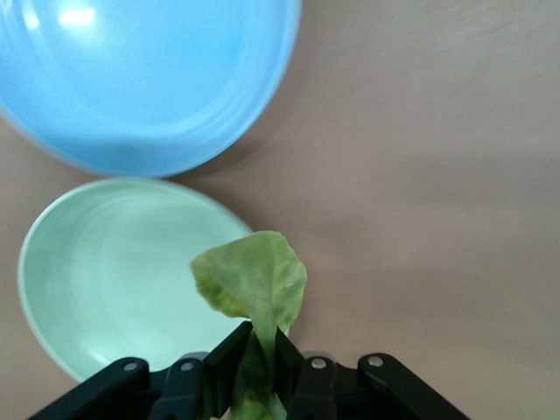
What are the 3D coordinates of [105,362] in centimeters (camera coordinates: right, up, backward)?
(-14.7, -12.6, -27.9)

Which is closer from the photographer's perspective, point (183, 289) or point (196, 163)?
point (196, 163)

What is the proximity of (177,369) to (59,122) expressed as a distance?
0.625ft

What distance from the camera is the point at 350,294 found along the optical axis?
9.84 inches

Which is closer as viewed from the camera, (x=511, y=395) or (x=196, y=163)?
(x=196, y=163)

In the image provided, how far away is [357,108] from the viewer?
21.1 centimetres

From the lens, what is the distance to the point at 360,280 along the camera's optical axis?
0.806 ft

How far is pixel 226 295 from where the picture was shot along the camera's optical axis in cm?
13.9

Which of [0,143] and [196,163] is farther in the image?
[0,143]

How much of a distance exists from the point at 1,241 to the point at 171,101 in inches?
7.48

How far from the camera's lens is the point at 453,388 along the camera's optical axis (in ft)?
0.869

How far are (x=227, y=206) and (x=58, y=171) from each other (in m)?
0.128

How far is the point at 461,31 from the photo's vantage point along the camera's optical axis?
0.192m

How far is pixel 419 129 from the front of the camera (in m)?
0.210

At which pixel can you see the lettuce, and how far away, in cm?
(256, 289), 13.2 cm

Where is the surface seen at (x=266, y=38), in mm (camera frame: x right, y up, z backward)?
(-9, 100, -194)

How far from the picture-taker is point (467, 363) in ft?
0.844

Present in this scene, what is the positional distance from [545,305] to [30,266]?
14.58 inches
